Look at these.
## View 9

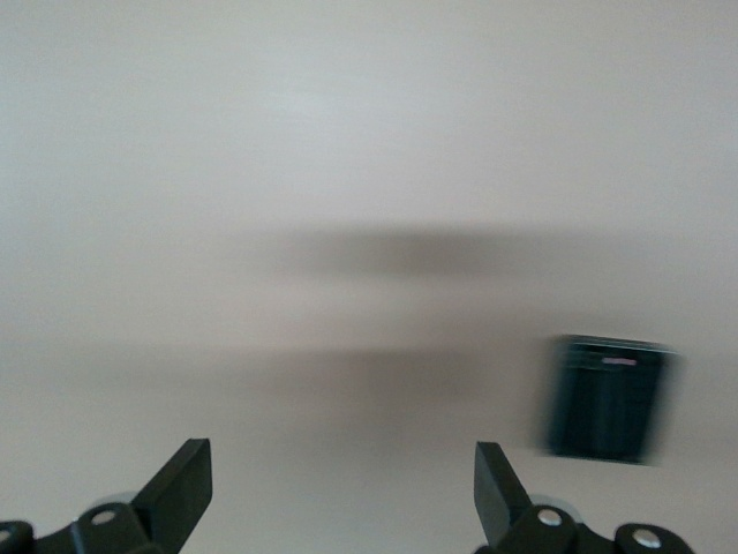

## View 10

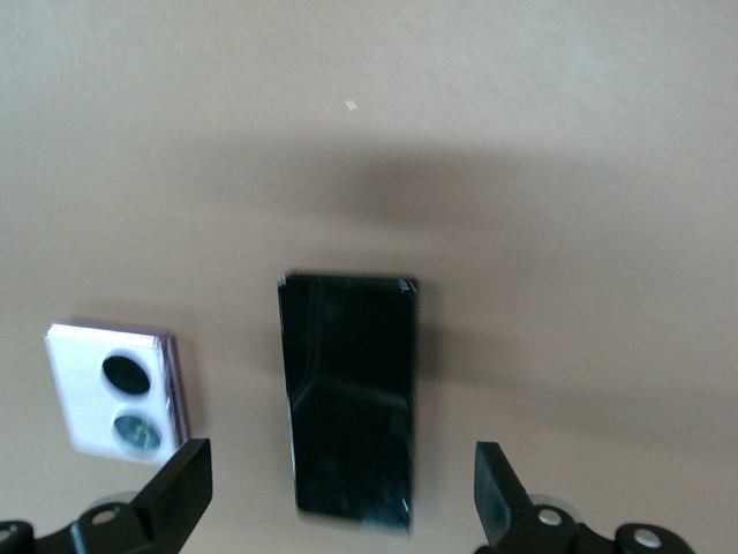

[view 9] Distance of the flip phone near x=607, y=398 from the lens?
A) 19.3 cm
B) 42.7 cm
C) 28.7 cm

C

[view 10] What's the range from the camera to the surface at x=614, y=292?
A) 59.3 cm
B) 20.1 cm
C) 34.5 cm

B

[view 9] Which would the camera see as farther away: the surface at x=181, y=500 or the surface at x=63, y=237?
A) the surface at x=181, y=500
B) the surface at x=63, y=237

B

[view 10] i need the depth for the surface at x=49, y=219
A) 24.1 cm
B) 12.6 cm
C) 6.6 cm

A

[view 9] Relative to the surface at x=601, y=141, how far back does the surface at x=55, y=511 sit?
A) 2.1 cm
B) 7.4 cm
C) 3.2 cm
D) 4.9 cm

B

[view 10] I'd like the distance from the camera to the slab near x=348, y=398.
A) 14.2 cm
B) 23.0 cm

B

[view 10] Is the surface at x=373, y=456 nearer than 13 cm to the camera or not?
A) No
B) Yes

A

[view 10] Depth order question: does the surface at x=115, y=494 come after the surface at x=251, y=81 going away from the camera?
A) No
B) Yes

B

